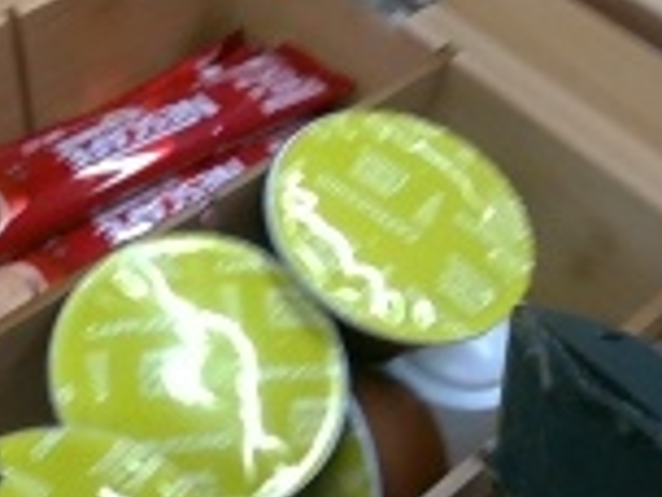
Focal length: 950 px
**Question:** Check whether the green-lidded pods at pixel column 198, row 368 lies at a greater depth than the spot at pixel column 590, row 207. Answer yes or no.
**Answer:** No

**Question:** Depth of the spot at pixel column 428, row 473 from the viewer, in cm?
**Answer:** Approximately 18.7 centimeters

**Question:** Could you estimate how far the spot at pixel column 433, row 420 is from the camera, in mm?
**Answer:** Approximately 200 millimeters

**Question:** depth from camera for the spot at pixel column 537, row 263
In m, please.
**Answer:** Approximately 0.226 meters

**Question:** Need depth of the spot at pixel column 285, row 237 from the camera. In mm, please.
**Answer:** Approximately 176 millimeters

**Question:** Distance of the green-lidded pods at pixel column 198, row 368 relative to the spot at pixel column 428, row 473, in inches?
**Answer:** Approximately 2.1 inches

